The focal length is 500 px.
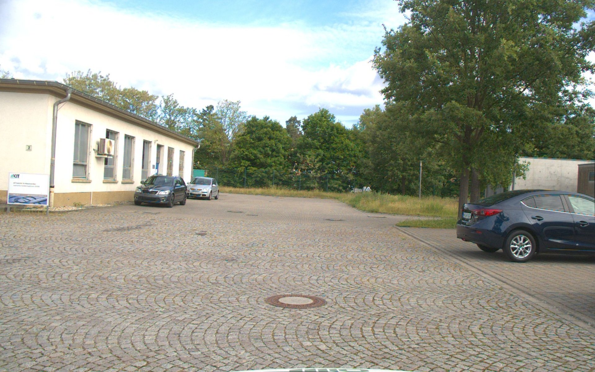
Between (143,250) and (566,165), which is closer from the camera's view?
(143,250)

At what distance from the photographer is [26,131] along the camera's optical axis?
17541mm

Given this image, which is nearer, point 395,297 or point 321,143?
point 395,297

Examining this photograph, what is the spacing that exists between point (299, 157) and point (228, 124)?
414 inches

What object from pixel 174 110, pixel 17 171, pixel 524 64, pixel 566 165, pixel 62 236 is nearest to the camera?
pixel 62 236

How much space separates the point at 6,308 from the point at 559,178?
154 feet

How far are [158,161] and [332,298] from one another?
27.2m

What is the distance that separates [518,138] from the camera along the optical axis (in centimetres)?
1976

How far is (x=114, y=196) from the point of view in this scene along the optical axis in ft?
78.8

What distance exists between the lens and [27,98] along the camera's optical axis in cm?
1751

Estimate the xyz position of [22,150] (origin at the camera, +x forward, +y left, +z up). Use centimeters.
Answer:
(1752, 980, 109)

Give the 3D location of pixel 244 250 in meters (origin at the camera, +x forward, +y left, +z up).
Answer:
(10.62, 1.23, -1.36)

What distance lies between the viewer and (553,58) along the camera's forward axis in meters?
15.6

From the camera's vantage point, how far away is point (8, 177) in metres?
17.5

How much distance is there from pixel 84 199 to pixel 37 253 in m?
12.2

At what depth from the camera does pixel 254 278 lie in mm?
7680

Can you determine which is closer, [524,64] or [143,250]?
[143,250]

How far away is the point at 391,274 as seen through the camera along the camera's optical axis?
8385 millimetres

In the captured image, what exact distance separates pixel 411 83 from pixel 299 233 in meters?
7.23

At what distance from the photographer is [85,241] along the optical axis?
11.0 meters

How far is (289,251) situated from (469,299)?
183 inches

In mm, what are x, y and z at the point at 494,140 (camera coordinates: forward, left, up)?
(19097, -7314, 1548)

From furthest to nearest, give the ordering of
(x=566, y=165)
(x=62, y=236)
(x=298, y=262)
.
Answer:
(x=566, y=165) → (x=62, y=236) → (x=298, y=262)
